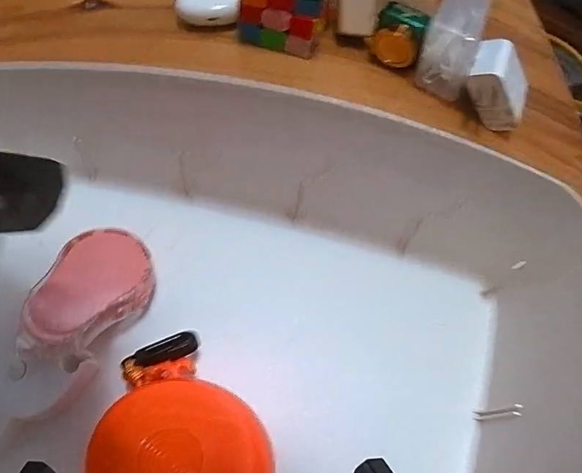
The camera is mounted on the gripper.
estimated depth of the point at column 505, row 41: 27.5cm
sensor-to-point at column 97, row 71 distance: 17.3cm
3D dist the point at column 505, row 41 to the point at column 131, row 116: 25.5cm
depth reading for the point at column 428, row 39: 27.0cm
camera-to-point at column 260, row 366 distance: 19.9cm
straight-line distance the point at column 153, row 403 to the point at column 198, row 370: 4.6cm
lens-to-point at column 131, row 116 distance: 19.5cm
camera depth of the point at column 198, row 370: 19.6cm
